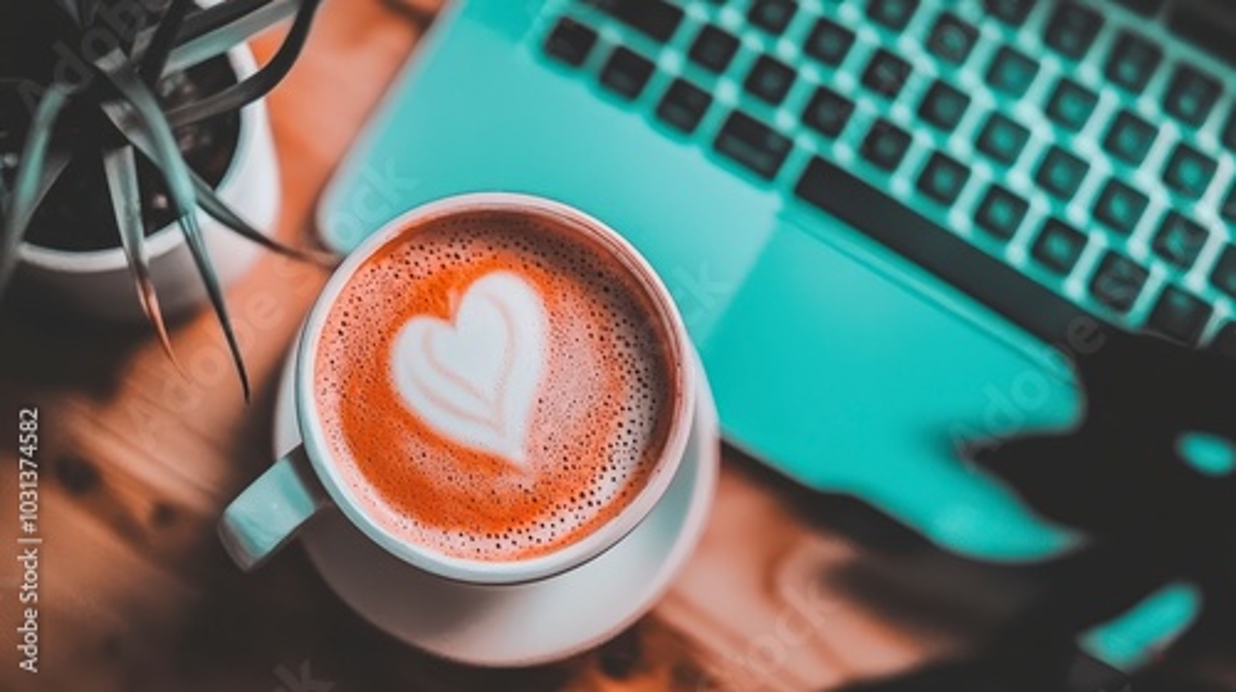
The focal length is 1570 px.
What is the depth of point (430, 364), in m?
0.535
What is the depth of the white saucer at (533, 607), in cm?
58.8
